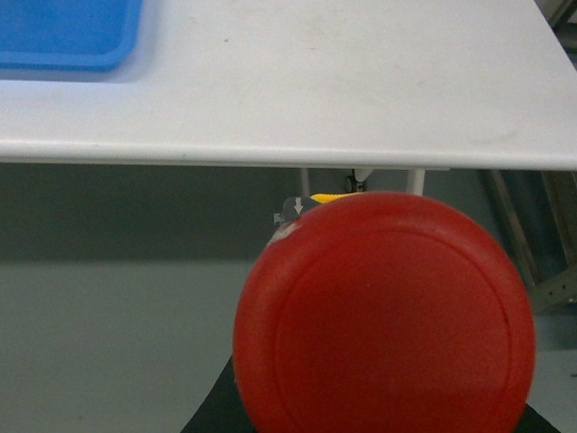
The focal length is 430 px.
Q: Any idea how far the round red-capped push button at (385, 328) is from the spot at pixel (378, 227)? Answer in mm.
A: 13 millimetres
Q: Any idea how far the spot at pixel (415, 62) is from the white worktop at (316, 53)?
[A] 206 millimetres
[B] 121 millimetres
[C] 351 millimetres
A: B
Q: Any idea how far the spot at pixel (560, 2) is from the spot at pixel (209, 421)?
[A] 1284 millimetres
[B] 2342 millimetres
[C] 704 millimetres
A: A
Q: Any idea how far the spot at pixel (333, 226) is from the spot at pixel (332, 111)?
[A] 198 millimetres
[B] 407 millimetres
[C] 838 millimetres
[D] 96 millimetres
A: B
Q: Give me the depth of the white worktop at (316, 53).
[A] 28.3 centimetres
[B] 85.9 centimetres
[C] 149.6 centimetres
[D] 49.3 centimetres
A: D
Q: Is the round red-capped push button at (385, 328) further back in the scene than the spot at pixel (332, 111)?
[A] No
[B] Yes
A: A
